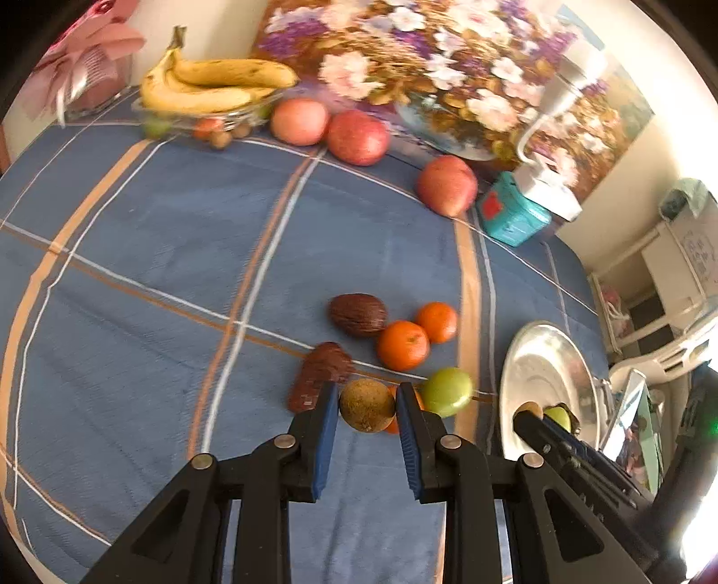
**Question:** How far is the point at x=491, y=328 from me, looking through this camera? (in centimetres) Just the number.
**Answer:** 27.1

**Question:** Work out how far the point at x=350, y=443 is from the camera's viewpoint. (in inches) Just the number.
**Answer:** 7.1

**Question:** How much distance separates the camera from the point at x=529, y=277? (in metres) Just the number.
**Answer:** 0.350

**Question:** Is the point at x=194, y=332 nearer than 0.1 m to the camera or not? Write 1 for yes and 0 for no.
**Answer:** 0

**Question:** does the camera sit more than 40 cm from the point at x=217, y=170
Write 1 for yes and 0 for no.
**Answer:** 0

